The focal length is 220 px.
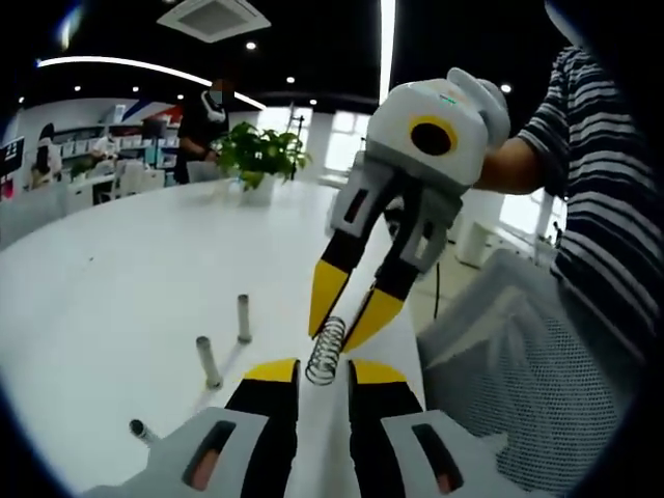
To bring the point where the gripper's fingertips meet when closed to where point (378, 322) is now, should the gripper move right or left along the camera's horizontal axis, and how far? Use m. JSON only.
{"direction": "right", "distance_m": 0.025}

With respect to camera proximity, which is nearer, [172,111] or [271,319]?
[271,319]

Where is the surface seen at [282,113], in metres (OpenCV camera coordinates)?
(-1.055, -3.225, 4.135)

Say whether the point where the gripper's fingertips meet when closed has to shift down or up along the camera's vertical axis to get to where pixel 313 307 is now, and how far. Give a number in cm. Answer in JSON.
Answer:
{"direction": "up", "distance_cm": 2.8}

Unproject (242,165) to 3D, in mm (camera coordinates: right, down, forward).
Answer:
(-331, -345, 739)

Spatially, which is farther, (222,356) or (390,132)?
(222,356)

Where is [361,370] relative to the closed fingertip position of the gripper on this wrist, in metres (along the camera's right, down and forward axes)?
(0.012, -0.005, -0.023)

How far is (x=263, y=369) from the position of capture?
0.087 m

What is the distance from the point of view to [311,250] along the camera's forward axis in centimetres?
48.2

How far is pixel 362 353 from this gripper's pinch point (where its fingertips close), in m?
0.131

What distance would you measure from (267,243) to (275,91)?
16.186 feet

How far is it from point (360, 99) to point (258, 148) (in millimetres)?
3950

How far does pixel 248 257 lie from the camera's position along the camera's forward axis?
15.49 inches

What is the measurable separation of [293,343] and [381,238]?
51.7 centimetres

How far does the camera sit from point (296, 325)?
25.5cm

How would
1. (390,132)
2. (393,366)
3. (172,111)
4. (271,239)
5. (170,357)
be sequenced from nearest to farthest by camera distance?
(390,132)
(170,357)
(393,366)
(271,239)
(172,111)

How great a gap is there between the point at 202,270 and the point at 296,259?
0.585ft

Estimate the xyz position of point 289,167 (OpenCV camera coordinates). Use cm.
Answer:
(-15.4, -34.6, 79.9)

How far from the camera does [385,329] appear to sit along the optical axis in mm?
276

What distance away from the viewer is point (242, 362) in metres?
0.186

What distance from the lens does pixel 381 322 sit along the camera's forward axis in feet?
0.410

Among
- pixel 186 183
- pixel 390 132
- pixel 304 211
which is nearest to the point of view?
pixel 390 132

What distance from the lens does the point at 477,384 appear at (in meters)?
0.167

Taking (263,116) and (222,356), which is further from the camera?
(263,116)

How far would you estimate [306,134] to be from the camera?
13.966 feet

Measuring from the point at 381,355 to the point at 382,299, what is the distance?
14.2 cm

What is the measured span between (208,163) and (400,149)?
1459mm
